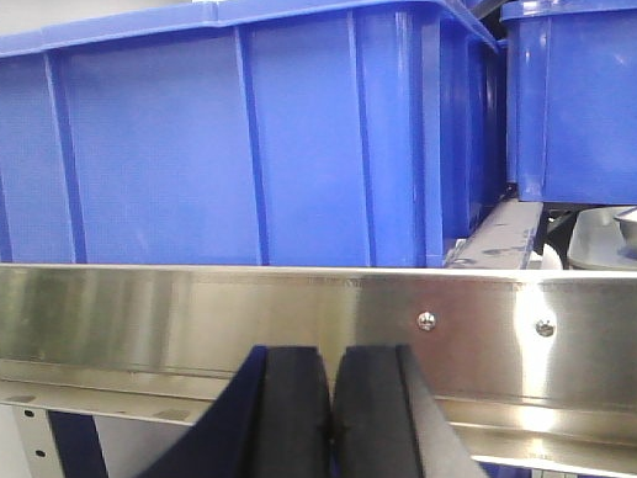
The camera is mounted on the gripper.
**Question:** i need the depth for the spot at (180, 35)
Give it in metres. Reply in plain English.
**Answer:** That's 0.342 m.

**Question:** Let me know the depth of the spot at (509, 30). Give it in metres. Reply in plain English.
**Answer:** I'd estimate 0.516 m.

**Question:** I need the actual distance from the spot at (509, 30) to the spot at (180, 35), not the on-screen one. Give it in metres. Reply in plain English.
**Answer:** That's roughly 0.305 m.

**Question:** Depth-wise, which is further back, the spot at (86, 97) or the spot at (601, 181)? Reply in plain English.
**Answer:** Farther: the spot at (601, 181)

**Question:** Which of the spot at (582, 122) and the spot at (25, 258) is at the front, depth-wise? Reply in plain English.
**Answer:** The closer one is the spot at (25, 258).

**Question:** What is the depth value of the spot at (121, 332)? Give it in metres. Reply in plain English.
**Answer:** Somewhere near 0.382 m.

